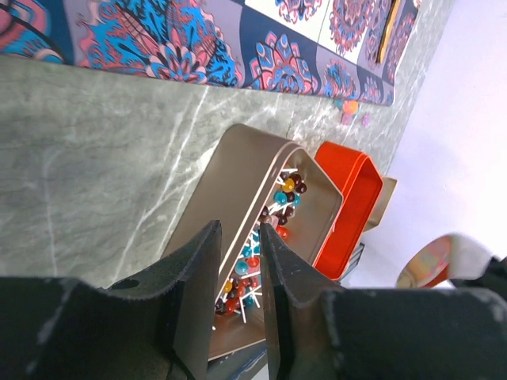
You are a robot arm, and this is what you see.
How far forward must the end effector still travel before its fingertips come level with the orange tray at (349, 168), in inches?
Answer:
7.2
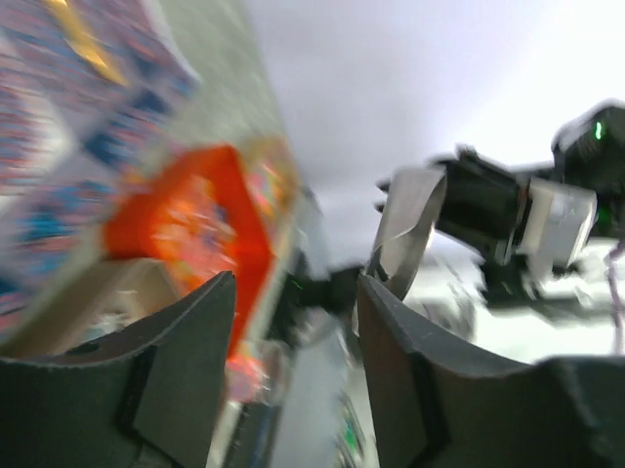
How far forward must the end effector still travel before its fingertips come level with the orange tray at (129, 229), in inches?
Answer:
4.7
